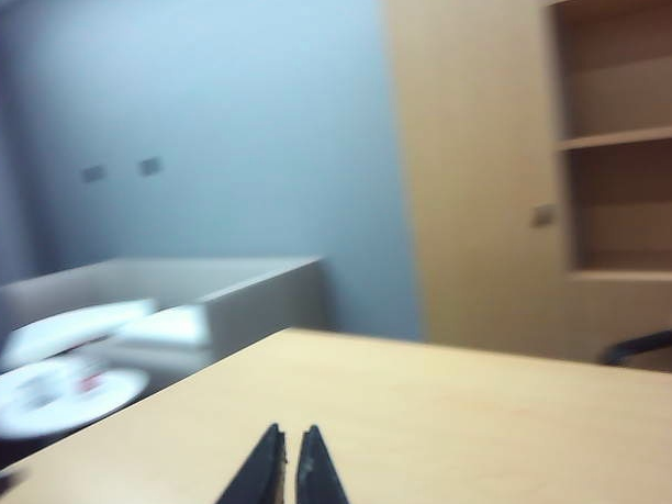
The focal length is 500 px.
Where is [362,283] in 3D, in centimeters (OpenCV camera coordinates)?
(13.2, 15.6, 244.4)

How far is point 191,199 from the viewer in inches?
113.70

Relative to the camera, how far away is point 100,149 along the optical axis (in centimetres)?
319.4

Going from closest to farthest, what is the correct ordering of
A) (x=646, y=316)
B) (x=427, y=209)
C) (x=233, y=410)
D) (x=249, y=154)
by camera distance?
1. (x=233, y=410)
2. (x=646, y=316)
3. (x=427, y=209)
4. (x=249, y=154)

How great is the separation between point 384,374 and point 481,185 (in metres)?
0.888

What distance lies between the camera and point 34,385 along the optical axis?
1641 mm

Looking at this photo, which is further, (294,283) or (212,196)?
(212,196)

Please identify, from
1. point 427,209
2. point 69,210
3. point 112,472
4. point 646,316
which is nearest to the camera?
point 112,472

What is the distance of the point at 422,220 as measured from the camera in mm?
1819

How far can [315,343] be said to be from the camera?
1269 millimetres

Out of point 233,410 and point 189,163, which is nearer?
point 233,410

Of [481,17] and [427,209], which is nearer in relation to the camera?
[481,17]

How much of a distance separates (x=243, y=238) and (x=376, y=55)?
1.198 metres

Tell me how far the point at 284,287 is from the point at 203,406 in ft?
4.164

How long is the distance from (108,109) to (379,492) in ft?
10.013

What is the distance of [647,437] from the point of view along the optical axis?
707mm

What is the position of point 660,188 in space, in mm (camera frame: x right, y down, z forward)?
(1034, -203, 1585)

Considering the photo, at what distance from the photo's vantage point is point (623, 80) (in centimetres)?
156.9

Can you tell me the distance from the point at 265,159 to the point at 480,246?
1284 millimetres

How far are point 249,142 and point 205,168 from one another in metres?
0.355

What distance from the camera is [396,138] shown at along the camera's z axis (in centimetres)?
219.5

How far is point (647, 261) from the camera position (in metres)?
1.606

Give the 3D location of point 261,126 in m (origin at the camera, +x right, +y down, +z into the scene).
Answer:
(-0.374, -0.632, 2.525)
